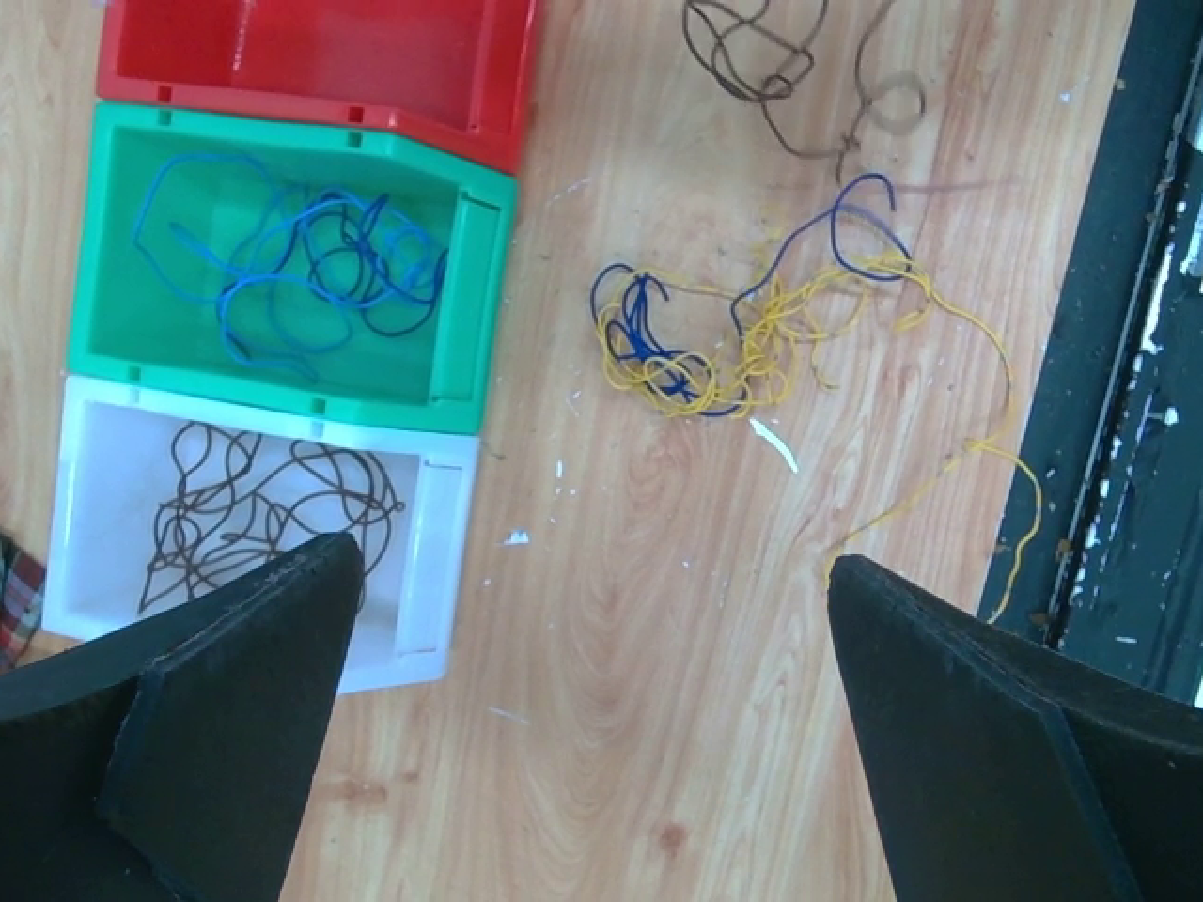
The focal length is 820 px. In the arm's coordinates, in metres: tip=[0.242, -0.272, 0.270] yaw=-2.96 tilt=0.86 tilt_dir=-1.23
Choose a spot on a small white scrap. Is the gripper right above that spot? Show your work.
Small white scrap: at (765, 433)
Going straight down, the gripper lands at: (691, 483)
Error right in the picture ≈ 0.035 m
Error up in the picture ≈ 0.025 m
Picture right, in the arm's axes = (cos(yaw), sin(yaw)) = (cos(-2.96), sin(-2.96)) = (-0.984, -0.181)
Picture up, in the arm's axes = (-sin(yaw), cos(yaw)) = (0.181, -0.984)
Move = error right × picture right + error up × picture up = 0.035 × (-0.984, -0.181) + 0.025 × (0.181, -0.984) = (-0.030, -0.031) m
New position = tip + move = (0.242, -0.272) + (-0.030, -0.031) = (0.212, -0.303) m
Distance to move = √((-0.030)² + (-0.031)²) = 0.043 m
Lined up (within 0.02 m)? 0.043 ≥ 0.02, so no
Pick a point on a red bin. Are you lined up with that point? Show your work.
Red bin: at (412, 66)
Going straight down, the gripper lands at: (691, 483)
Error right in the picture ≈ -0.144 m
Error up in the picture ≈ 0.206 m
Picture right, in the arm's axes = (cos(yaw), sin(yaw)) = (cos(-2.96), sin(-2.96)) = (-0.984, -0.181)
Picture up, in the arm's axes = (-sin(yaw), cos(yaw)) = (0.181, -0.984)
Move = error right × picture right + error up × picture up = -0.144 × (-0.984, -0.181) + 0.206 × (0.181, -0.984) = (0.179, -0.177) m
New position = tip + move = (0.242, -0.272) + (0.179, -0.177) = (0.421, -0.449) m
Distance to move = √(0.179² + (-0.177)²) = 0.252 m
Lined up (within 0.02 m)? 0.252 ≥ 0.02, so no
